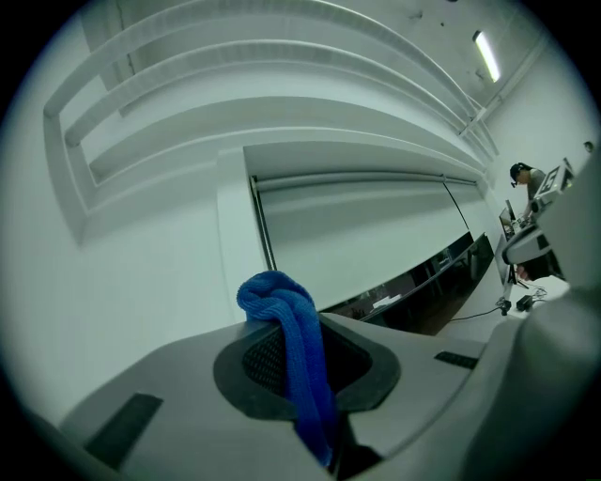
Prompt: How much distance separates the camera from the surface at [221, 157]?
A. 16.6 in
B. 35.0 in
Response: A. 16.6 in

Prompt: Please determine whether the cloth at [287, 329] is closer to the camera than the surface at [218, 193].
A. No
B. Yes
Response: B. Yes

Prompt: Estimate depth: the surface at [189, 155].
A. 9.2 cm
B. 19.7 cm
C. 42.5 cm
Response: C. 42.5 cm

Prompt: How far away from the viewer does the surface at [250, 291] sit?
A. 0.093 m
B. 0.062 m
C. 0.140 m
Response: A. 0.093 m

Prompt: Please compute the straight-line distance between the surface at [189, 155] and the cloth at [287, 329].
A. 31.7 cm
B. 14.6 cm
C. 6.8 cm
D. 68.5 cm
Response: D. 68.5 cm

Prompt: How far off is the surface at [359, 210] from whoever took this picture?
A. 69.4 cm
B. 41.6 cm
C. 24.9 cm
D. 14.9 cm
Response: A. 69.4 cm

